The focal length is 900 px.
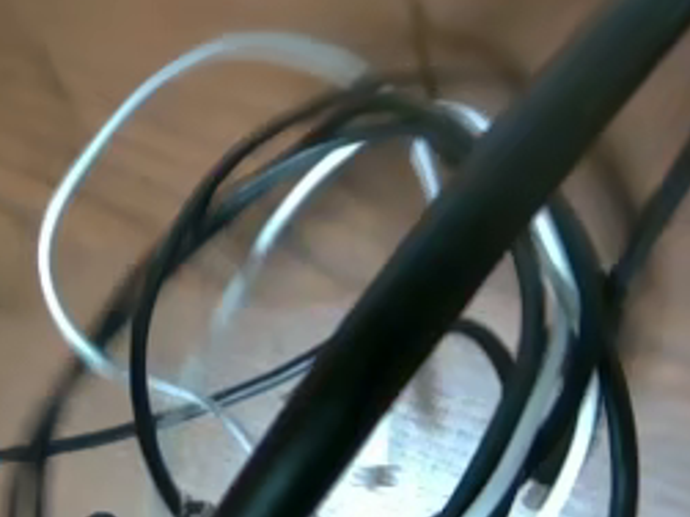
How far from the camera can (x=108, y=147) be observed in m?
0.331

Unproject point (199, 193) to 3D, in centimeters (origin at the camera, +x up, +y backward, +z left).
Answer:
(2.3, -31.8, 5.2)

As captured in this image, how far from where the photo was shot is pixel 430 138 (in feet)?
0.940

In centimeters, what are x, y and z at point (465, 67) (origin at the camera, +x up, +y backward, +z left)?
(5.7, -28.4, -3.4)

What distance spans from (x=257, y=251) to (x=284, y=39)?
0.237 ft

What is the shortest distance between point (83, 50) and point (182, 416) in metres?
0.145

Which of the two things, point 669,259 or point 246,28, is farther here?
point 246,28

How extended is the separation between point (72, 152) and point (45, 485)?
0.142 meters

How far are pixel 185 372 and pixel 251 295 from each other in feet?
0.136

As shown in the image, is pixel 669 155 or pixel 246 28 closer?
pixel 669 155

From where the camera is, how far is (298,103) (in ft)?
0.996

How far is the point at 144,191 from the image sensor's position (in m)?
0.328

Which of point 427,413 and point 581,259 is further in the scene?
point 427,413

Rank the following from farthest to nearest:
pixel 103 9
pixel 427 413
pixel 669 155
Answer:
pixel 103 9, pixel 427 413, pixel 669 155

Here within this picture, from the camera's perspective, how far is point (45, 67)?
33.8 cm

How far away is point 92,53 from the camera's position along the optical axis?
0.329m

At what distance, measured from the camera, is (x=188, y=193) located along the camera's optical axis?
1.053ft

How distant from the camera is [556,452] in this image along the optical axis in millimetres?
285

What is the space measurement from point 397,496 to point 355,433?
243 mm

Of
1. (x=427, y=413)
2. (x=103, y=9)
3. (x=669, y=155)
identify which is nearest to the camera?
(x=669, y=155)

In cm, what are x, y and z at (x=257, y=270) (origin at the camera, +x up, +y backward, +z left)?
(-0.4, -31.5, 3.1)

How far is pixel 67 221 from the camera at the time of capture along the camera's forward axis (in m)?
0.342

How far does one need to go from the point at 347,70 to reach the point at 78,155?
112mm
